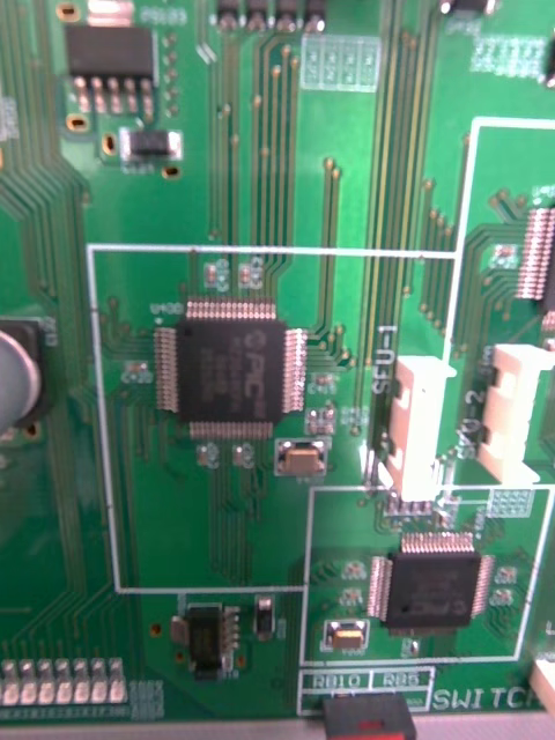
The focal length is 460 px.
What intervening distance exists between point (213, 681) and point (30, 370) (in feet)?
0.138

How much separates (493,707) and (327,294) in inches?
2.24

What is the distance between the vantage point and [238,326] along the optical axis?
0.136 feet

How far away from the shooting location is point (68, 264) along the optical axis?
0.131 ft

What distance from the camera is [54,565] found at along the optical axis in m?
0.048

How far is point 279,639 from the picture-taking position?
0.052m

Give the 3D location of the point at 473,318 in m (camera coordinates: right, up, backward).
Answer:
(0.019, 0.005, -0.043)

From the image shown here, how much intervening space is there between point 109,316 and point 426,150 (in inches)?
1.23

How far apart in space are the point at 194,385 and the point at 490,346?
0.094 ft

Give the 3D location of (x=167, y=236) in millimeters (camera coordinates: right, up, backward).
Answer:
(-9, 12, -39)

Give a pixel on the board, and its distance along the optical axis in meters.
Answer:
[232, 175], 0.038 meters

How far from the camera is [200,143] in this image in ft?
0.123

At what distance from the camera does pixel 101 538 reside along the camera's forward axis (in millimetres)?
48

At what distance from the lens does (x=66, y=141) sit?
0.037 meters

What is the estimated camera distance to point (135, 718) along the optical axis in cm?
5.5
